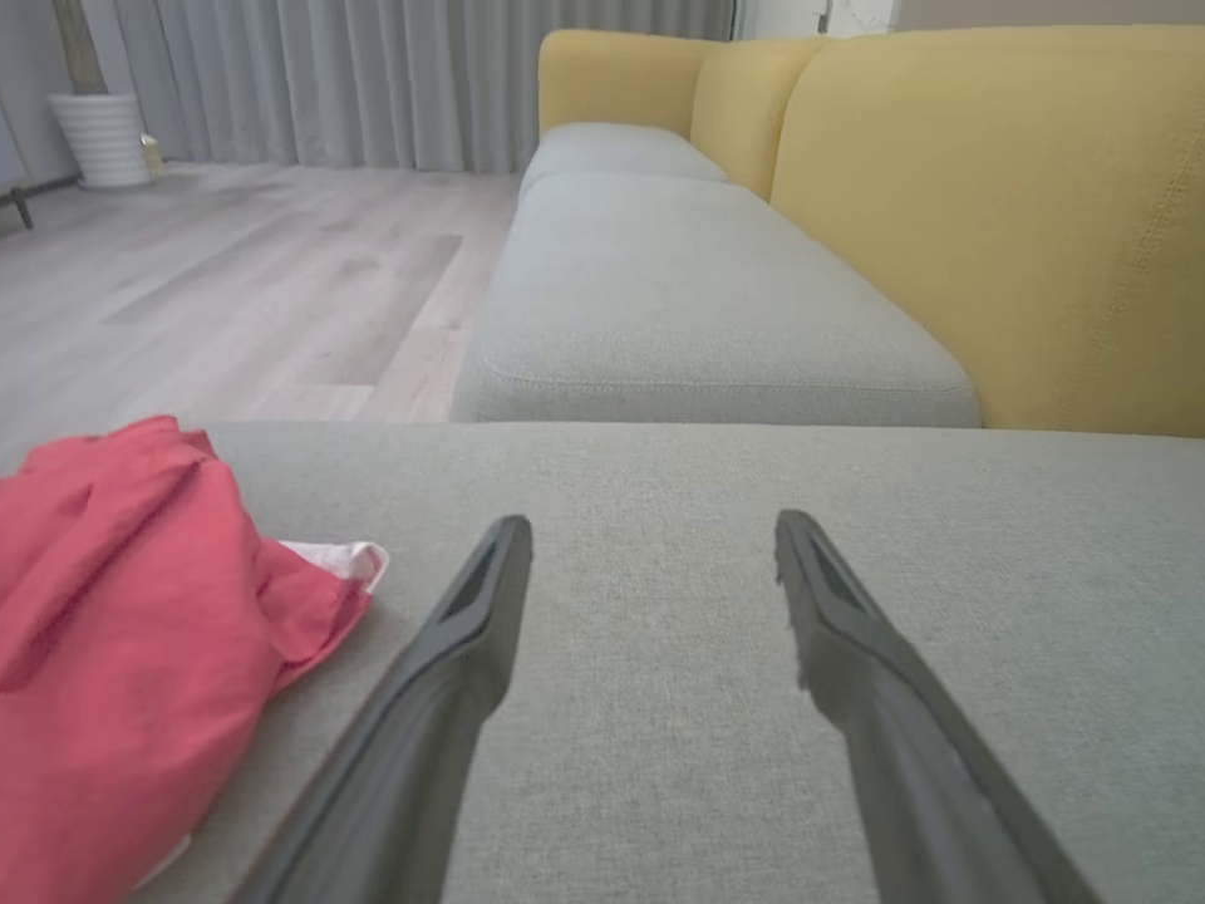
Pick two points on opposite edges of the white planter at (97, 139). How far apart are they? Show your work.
Real size: about 27.5 cm
Edge pixels: (70, 145), (140, 131)
Size in pixels = sqrt((140 - 70)^2 + (145 - 131)^2) = 71 px
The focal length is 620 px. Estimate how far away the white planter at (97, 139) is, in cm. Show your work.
Distance from the camera = focal length * real size / size in pixels = 620 * 27.5 / 71 = 240.1 cm
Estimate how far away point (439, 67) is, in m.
3.047
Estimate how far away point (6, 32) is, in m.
2.135
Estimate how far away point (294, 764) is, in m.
0.214
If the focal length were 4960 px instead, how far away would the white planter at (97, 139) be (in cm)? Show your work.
Distance from the camera = focal length * real size / size in pixels = 4960 * 27.5 / 71 = 1921.1 cm
